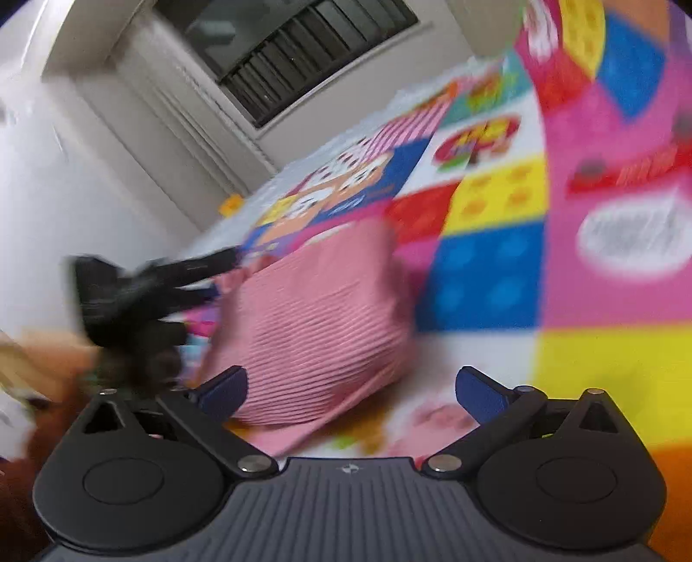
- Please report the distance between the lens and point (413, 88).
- 94.6 cm.
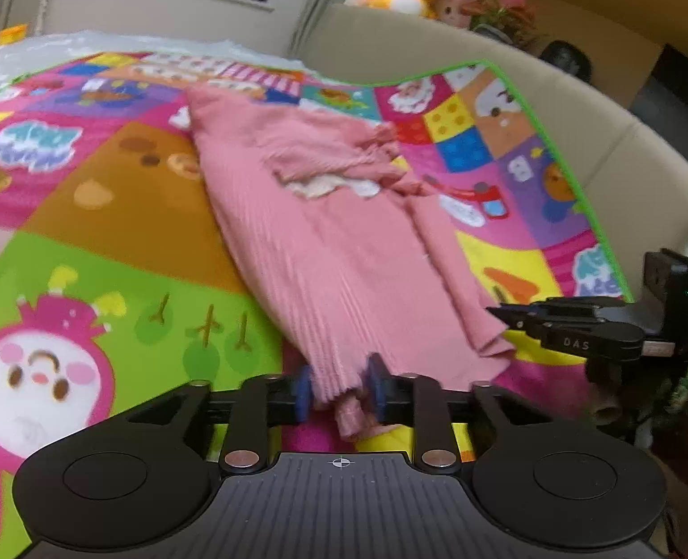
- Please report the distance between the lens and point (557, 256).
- 44.1 cm.
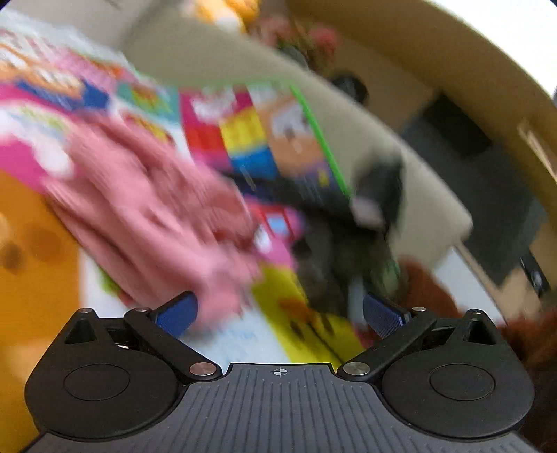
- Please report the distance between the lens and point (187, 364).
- 6.1 cm.
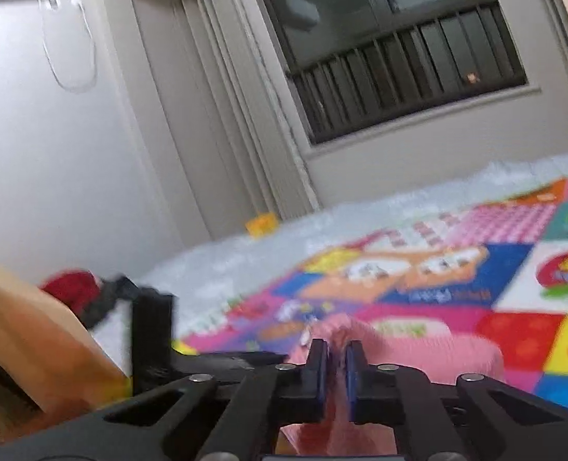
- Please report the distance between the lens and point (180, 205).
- 224.3 cm.
